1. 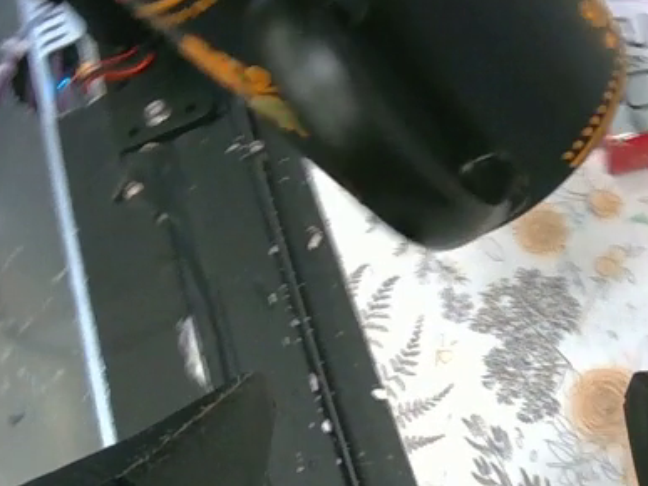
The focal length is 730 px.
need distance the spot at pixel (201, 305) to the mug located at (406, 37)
30.4 cm
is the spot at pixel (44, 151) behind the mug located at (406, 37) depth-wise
Yes
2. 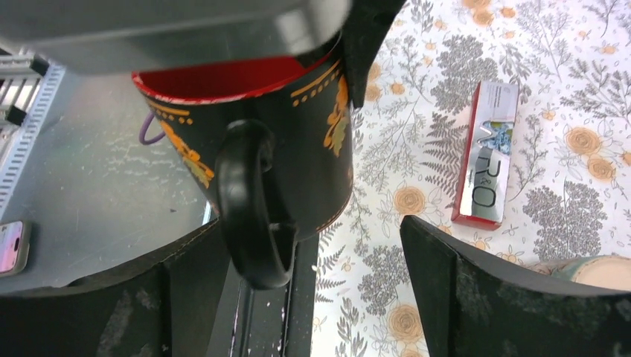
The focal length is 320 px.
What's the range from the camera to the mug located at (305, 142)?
15.0 cm
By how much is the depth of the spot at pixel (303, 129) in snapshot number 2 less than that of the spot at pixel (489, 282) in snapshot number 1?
25.6 cm
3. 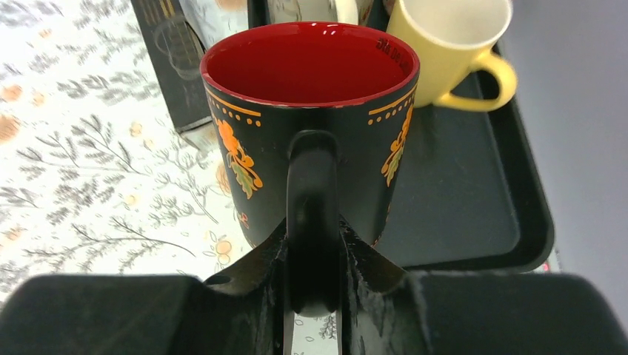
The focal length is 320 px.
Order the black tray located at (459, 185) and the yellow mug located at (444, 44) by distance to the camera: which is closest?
The yellow mug
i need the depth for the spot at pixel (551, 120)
33.3 cm
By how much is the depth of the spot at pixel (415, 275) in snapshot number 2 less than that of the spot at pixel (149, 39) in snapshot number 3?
14.2 cm
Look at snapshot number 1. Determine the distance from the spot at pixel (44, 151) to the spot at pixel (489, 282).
31.9 cm
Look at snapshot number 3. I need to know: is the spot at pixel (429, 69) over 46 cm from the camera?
No
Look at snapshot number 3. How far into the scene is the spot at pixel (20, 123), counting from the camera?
29.3 cm
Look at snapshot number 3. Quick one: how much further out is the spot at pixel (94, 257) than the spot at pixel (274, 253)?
16.9 cm
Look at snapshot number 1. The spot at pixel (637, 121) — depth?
36.5 cm
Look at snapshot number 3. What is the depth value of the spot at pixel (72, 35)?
32.2 cm
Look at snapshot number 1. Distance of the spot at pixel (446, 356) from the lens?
39.3 cm
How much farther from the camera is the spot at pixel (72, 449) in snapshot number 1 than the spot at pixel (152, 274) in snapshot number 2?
35.8 cm
